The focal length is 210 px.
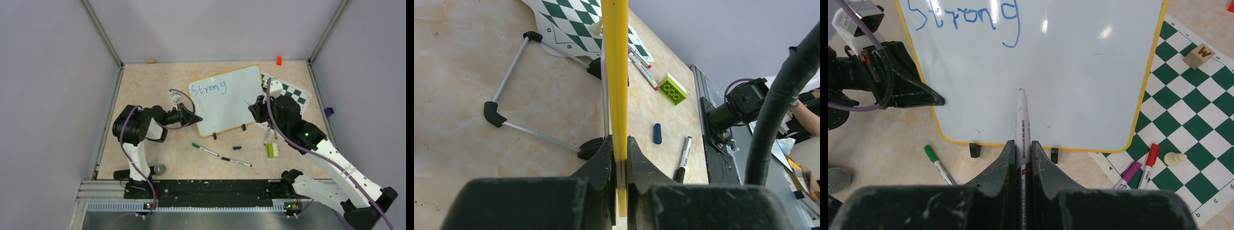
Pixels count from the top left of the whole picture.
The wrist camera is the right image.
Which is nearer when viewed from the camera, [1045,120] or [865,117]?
[1045,120]

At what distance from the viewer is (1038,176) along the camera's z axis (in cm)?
8.0

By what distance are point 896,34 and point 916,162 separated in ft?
1.170

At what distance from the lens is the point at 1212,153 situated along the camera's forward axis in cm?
35.1

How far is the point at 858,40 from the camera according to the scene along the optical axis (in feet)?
0.978

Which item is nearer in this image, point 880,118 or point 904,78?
point 904,78

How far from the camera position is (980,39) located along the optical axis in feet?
0.967

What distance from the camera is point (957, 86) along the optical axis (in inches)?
13.36

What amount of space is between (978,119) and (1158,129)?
328 millimetres

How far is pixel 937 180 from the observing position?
406 millimetres

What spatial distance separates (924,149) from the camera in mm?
419

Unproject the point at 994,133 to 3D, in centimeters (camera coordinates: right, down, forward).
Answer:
(-6.6, 3.1, 37.8)

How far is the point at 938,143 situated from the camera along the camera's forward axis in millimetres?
431

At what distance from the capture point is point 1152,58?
273 millimetres

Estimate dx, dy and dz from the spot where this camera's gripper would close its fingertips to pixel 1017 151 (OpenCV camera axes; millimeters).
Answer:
(-4, -1, -33)

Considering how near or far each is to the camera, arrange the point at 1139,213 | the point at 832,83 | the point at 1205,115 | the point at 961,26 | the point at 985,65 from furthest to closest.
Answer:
the point at 1205,115 → the point at 832,83 → the point at 985,65 → the point at 961,26 → the point at 1139,213

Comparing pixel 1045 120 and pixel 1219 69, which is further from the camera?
pixel 1219 69

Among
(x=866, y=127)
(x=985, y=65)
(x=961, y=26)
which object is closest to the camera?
(x=961, y=26)

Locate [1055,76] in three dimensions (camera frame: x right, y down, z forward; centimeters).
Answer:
(3.6, -5.9, 30.6)

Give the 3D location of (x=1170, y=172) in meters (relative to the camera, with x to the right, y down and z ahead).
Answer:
(0.238, 0.096, 0.350)

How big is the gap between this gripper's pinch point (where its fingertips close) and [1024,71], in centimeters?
18.3

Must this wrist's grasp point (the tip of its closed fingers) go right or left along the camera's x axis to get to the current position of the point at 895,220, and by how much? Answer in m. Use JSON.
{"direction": "left", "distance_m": 0.016}

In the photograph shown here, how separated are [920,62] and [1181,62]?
48.7 cm

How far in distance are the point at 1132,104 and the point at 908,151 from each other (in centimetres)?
44.0

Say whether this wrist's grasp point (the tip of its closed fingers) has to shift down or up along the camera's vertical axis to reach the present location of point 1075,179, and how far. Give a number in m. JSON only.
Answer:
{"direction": "down", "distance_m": 0.093}

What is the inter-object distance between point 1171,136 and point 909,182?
50.8 centimetres

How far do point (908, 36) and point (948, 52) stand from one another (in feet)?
0.208
